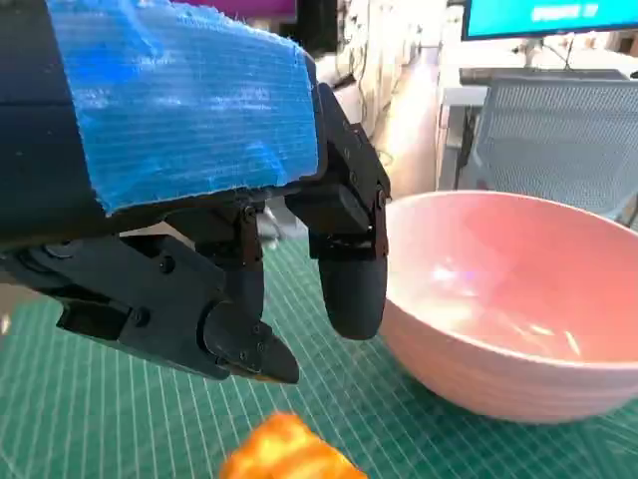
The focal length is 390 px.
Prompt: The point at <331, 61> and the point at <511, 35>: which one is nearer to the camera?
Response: the point at <511, 35>

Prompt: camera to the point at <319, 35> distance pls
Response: about 1.70 m

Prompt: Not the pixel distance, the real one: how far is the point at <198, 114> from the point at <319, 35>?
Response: about 1.86 m

